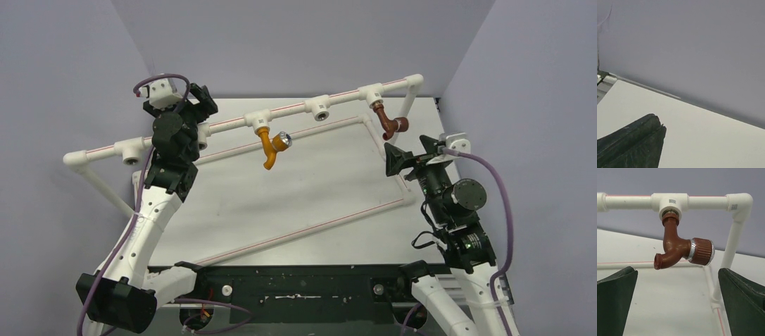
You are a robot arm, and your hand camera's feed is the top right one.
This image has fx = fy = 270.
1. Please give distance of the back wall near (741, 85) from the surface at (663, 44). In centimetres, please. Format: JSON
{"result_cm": 19.1}
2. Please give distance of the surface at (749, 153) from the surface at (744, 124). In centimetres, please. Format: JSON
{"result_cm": 8.1}
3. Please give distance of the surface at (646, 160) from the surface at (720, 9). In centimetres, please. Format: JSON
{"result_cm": 42.0}
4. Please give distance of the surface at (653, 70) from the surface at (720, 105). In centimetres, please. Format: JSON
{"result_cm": 17.8}
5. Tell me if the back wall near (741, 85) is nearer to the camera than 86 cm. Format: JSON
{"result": true}
